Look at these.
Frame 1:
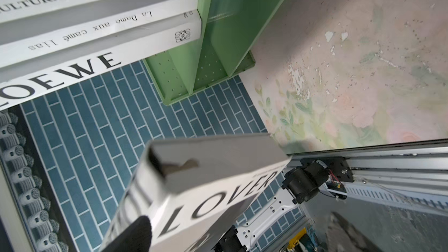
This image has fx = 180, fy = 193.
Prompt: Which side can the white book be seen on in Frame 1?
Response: left

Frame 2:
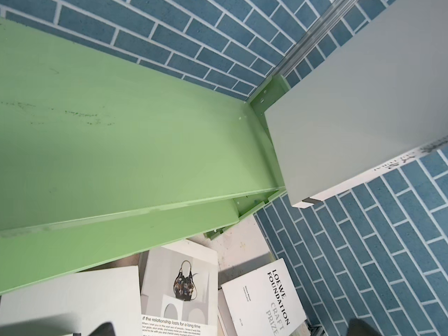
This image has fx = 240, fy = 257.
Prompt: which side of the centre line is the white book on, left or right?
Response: left

